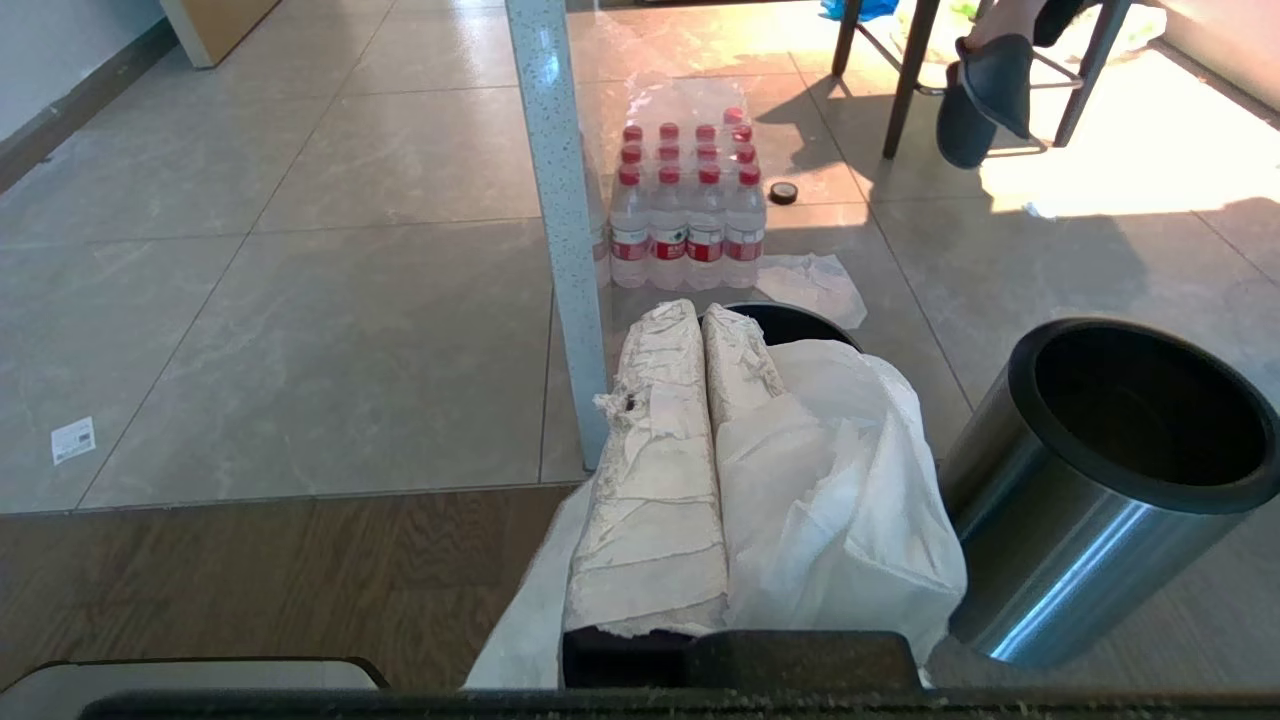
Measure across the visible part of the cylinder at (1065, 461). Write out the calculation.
Physical span ~ 22.2 cm
Edge pixels: (998, 378), (1163, 583)
Span in pixels = sqrt((1163 - 998)**2 + (583 - 378)**2) = 263 px
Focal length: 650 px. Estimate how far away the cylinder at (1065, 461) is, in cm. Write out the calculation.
Distance from the camera = focal length * physical span / span in pixels = 650 * 22.2 / 263 = 54.9 cm
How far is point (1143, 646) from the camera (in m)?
0.718
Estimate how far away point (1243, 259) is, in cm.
117.4
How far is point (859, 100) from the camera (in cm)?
162.6
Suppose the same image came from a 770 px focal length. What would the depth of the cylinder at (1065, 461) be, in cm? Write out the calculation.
Distance from the camera = focal length * physical span / span in pixels = 770 * 22.2 / 263 = 65.0 cm
